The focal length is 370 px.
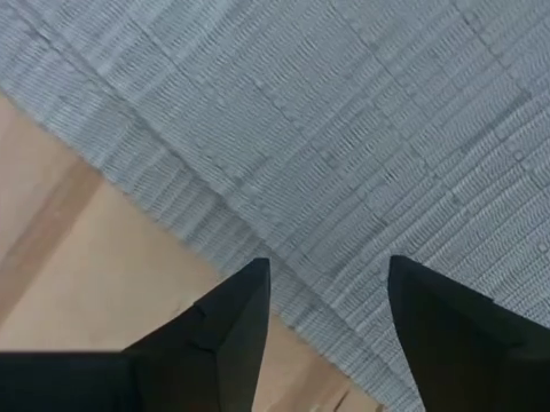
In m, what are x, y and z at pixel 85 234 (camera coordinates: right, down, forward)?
(-0.060, 0.009, 0.119)

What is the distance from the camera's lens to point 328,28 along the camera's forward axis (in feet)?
0.354

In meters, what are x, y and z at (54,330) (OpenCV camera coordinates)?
(-0.073, 0.041, 0.124)

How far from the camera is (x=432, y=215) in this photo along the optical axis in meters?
0.116

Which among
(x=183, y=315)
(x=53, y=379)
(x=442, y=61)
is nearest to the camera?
(x=53, y=379)

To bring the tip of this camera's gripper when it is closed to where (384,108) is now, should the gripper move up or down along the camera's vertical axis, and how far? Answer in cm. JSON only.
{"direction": "up", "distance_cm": 4.9}

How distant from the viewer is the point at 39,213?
0.118 meters

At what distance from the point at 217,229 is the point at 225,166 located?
2.0cm

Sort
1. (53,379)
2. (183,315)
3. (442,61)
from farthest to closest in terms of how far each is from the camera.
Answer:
(442,61) → (183,315) → (53,379)

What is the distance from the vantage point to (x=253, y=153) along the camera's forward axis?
0.114 meters

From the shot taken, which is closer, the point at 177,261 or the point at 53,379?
the point at 53,379

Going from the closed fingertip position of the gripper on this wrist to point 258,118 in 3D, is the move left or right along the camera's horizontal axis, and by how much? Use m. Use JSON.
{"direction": "left", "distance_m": 0.020}

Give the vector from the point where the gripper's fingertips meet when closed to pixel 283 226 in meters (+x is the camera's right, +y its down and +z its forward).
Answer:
(-0.013, -0.013, 0.009)

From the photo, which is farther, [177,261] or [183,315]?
[177,261]

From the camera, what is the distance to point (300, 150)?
0.373 ft

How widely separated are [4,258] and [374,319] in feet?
0.398

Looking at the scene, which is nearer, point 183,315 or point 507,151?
point 183,315

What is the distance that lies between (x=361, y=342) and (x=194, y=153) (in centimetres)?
8.3

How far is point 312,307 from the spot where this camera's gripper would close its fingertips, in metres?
0.020

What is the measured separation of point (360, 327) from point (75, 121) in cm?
11.1

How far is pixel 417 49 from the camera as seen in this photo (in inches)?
4.26

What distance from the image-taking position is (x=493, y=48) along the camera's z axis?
10.8cm

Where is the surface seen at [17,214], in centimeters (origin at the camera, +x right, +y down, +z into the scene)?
(-8.0, 0.3, 11.8)

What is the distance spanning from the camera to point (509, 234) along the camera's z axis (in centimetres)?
11.6

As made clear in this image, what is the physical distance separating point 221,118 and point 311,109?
0.089ft

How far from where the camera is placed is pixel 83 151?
11.5 cm

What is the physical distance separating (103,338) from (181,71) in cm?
9.0
